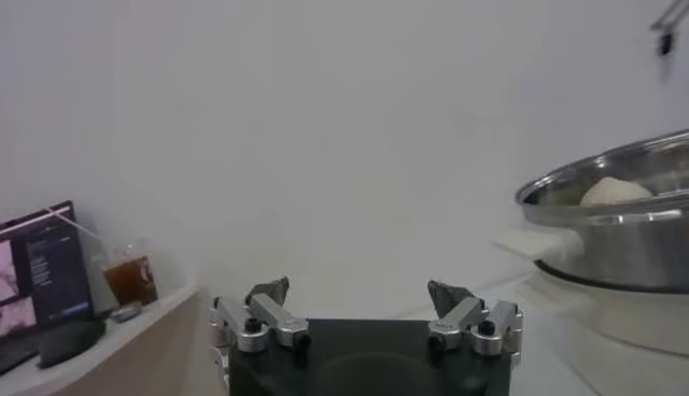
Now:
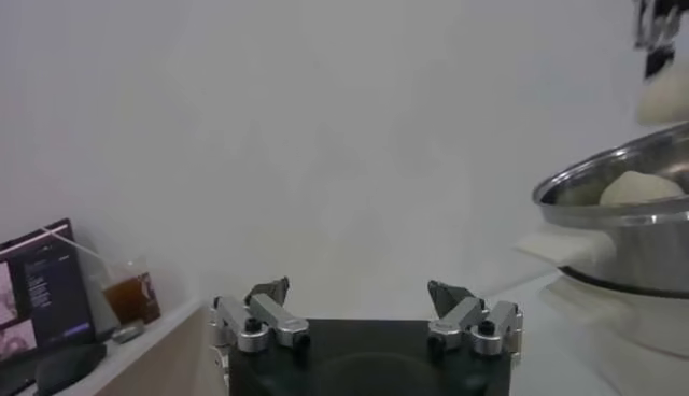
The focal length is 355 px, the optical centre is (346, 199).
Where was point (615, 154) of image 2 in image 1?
[595, 161]
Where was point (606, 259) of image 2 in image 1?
[575, 255]
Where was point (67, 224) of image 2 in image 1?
[69, 206]
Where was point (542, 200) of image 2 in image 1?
[524, 201]
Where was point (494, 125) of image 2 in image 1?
[487, 128]
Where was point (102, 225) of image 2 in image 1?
[104, 209]
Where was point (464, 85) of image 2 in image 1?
[460, 89]
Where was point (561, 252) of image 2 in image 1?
[535, 248]
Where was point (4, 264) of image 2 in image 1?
[6, 242]
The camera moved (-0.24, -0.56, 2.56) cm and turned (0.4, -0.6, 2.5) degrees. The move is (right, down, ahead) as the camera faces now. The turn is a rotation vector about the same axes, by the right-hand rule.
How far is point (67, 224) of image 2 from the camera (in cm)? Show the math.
Match in image 1: (69, 206)
Lens distortion: small
Without the rotation = (69, 206) rotated by (-0.4, 0.6, -2.5) degrees = (75, 220)
Disparity in x = 75 − 67 = 8 px, too small to triangulate
Depth ≈ 70.2 cm
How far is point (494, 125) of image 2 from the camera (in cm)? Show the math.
Match in image 1: (487, 128)
Lens distortion: small
Without the rotation = (487, 128) rotated by (-0.4, 0.6, -2.5) degrees = (488, 124)
Disparity in x = 488 − 494 = -6 px, too small to triangulate
Depth ≈ 64.3 cm
